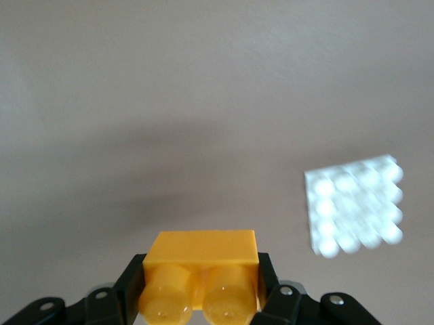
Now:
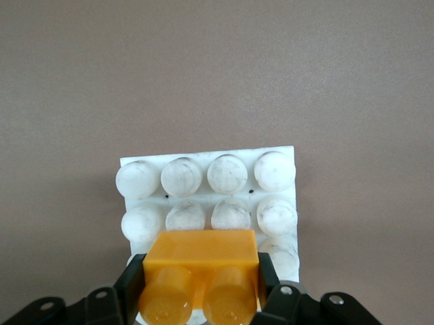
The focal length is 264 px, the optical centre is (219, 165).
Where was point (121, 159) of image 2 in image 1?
[306, 176]
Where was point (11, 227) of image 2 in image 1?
[240, 221]
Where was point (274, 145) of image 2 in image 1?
[383, 158]
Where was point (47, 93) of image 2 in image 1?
[263, 145]
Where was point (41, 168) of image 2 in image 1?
[258, 187]
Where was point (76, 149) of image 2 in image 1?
[279, 174]
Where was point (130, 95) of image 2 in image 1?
[310, 141]
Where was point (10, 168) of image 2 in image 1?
[240, 189]
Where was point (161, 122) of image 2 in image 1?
[327, 153]
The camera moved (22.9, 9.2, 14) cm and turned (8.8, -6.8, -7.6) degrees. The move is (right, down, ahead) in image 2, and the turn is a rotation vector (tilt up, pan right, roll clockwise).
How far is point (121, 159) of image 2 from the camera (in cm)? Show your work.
Same point in image 1: (306, 176)
Lens distortion: small
Corrected for the turn = (306, 176) rotated by (-8.8, 6.8, 7.6) degrees = (340, 233)
Disparity in x = 340 - 121 = 219 px
Pixels from centre = 340 - 219 = 121 px
Depth = (focal length * move right - pixels from centre * move ahead) / disparity = (264 * 22.9 - 121 * 14) / 219 = (6045.6 - 1694) / 219 = 4351.6 / 219 = 19.9 cm
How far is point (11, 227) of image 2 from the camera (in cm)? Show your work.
Same point in image 1: (240, 221)
Lens distortion: small
Corrected for the turn = (240, 221) rotated by (-8.8, 6.8, 7.6) degrees = (263, 271)
Disparity in x = 263 - 11 = 252 px
Pixels from centre = 263 - 219 = 44 px
Depth = (focal length * move right - pixels from centre * move ahead) / disparity = (264 * 22.9 - 44 * 14) / 252 = (6045.6 - 616) / 252 = 5429.6 / 252 = 21.5 cm
